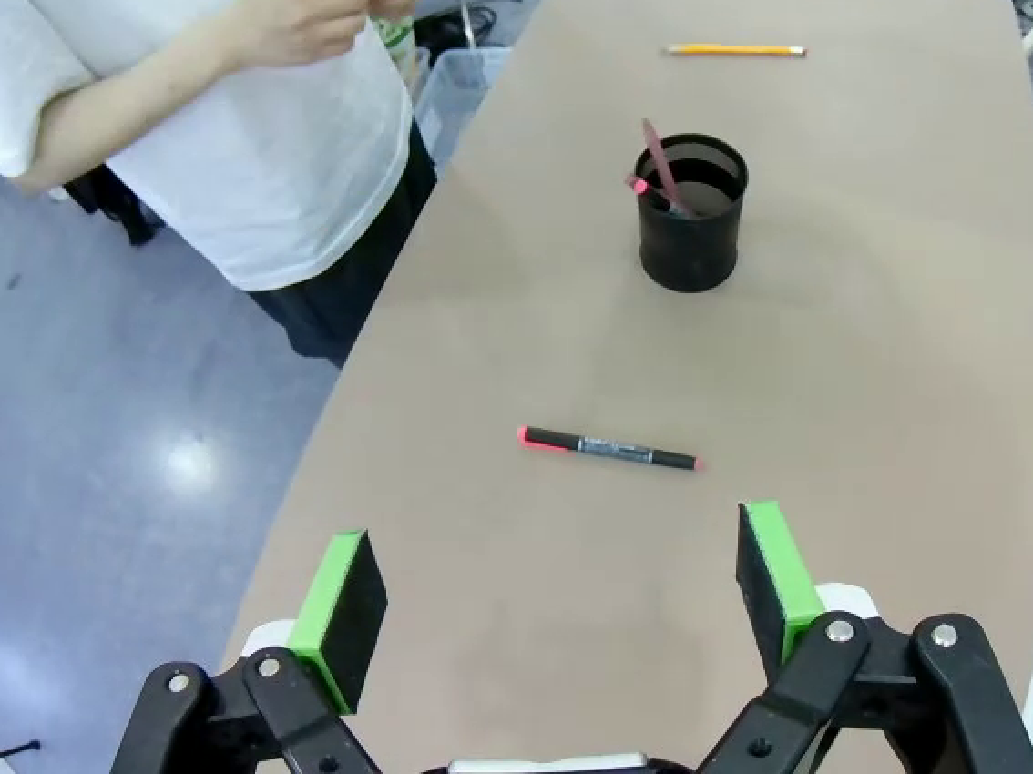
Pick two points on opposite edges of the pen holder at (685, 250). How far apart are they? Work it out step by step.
True span ≈ 12.5 cm
Edge pixels: (679, 290), (700, 134)
Apparent span = √((700 − 679)² + (290 − 134)²) = 157 px
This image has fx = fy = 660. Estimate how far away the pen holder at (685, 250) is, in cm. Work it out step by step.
Distance from the camera = focal length × true span / apparent span = 660 × 12.5 / 157 = 52.5 cm
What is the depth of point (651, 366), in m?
0.509
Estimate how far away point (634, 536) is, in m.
0.455
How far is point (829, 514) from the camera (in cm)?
43.5
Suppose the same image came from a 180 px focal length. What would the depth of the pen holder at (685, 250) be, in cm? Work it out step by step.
Distance from the camera = focal length × true span / apparent span = 180 × 12.5 / 157 = 14.3 cm
